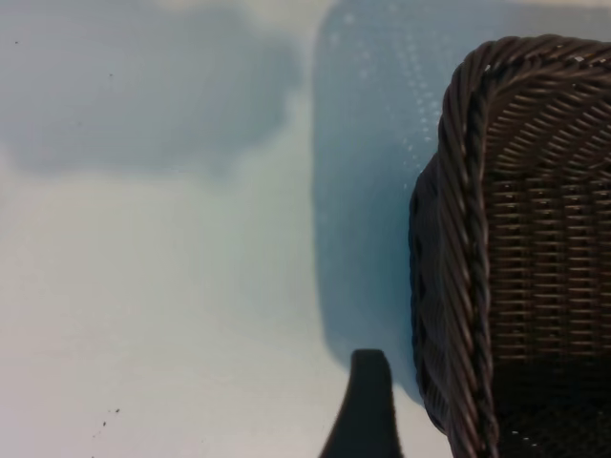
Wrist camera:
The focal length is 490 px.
How far into the scene is the spot at pixel (120, 308), counting from the camera? Approx. 224 millimeters
Estimate the true distance between the spot at pixel (181, 301) and the spot at pixel (255, 241). Approx. 43 millimeters
Give me the range from the camera to the spot at pixel (530, 117). Approx. 213 millimeters
Please determine how far apart the spot at pixel (120, 308) and the spot at pixel (228, 293) are. Approx. 48 millimeters
Depth of the spot at pixel (186, 51) from the viewer? Approx. 227 millimeters
If you stretched a string from the spot at pixel (530, 117) straight to the spot at pixel (241, 159), how long would it be? Approx. 129 millimeters
